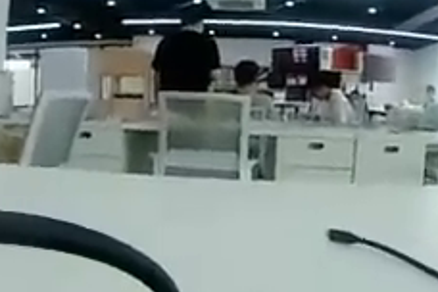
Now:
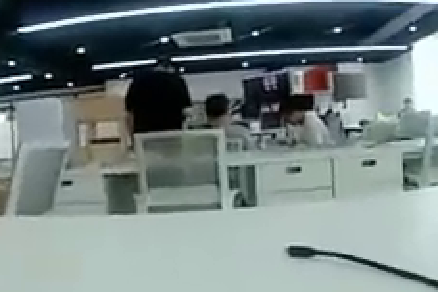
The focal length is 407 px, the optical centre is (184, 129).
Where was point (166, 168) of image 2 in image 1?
[188, 129]
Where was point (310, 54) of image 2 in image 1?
[342, 32]
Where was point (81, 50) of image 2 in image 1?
[112, 3]
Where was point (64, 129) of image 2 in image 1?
[87, 80]
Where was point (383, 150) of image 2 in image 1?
[407, 138]
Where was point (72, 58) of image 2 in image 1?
[101, 10]
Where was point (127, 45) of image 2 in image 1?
[159, 2]
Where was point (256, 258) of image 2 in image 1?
[276, 237]
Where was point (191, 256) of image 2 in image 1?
[207, 227]
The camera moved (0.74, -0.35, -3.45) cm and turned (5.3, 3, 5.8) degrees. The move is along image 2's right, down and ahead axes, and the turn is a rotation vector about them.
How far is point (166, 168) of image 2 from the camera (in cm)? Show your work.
In image 1: (188, 129)
Lens distortion: small
Corrected for the turn = (188, 129) rotated by (-5.3, -3, -5.8) degrees = (169, 167)
Disparity in x = 169 - 166 = 3 px, too small to triangulate
Depth by eye: about 202.5 cm
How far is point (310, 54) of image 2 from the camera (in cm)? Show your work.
In image 1: (342, 32)
Lens distortion: too large to triangulate
Depth by eye: about 566.0 cm
